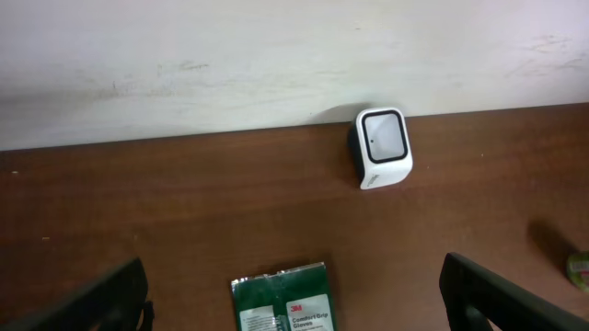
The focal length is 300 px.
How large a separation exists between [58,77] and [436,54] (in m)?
0.516

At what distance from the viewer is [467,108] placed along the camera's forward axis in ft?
2.079

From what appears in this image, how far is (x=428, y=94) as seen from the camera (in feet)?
1.807

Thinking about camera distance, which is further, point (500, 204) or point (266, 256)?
point (500, 204)

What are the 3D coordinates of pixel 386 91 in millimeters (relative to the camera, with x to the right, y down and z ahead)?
(158, -132, 520)

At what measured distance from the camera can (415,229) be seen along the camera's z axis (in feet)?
1.715

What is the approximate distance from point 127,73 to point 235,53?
0.140 m

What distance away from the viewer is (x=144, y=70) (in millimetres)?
379

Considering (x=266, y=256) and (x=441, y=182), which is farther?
(x=441, y=182)

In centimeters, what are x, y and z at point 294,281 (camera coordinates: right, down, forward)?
(-0.4, 17.2, 44.7)

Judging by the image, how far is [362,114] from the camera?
49.8 cm

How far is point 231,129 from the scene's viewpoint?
21.66 inches

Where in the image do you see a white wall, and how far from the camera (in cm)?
(230,55), 38.2 cm

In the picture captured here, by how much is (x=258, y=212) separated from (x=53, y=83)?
0.329 meters

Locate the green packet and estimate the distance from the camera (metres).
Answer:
[281, 299], 0.439 metres

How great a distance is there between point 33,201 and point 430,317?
64.7 cm

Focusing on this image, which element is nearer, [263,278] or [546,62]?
[263,278]

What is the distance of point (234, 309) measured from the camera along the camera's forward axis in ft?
1.433

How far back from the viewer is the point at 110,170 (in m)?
0.496
